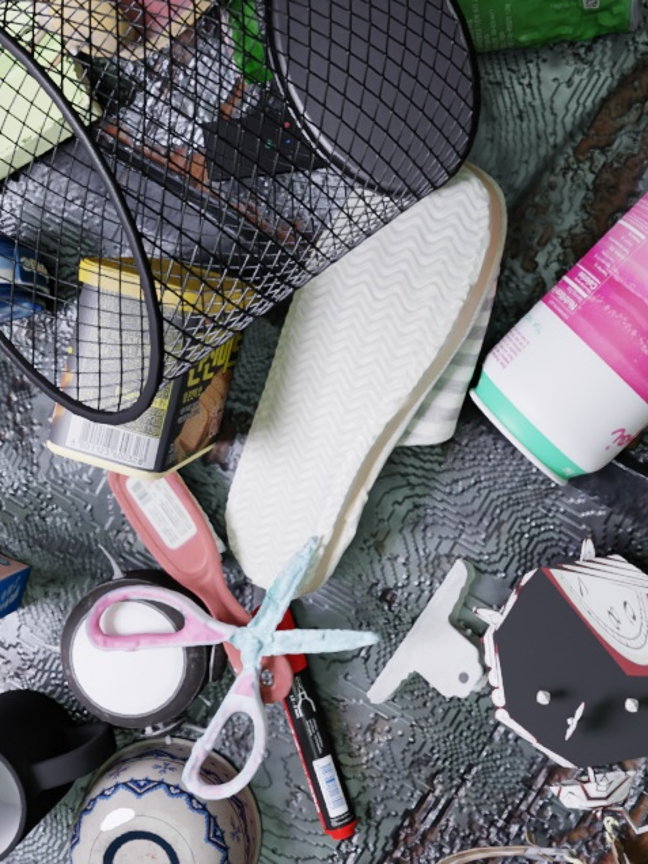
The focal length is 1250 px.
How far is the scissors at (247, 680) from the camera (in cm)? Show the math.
Edges: (187, 760), (378, 637)
True size across the line of sight ≈ 12.8 cm
Size in the image = √((378 - 187)² + (760 - 637)²) = 227 px
Distance = focal length × true size / size in the image = 1250 × 12.8 / 227 = 70.5 cm
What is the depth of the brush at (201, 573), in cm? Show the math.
Edges: (124, 474), (279, 701)
True size across the line of sight ≈ 16.2 cm
Size in the image = √((279 - 124)² + (701 - 474)²) = 275 px
Distance = focal length × true size / size in the image = 1250 × 16.2 / 275 = 73.6 cm
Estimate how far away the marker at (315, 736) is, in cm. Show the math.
Edges: (289, 656), (349, 837)
True size across the line of sight ≈ 11.4 cm
Size in the image = √((349 - 289)² + (837 - 656)²) = 191 px
Distance = focal length × true size / size in the image = 1250 × 11.4 / 191 = 74.6 cm
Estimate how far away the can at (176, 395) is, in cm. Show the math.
Edges: (175, 260), (123, 473)
True size across the line of sight ≈ 12.1 cm
Size in the image = √((175 - 123)² + (473 - 260)²) = 219 px
Distance = focal length × true size / size in the image = 1250 × 12.1 / 219 = 69.1 cm
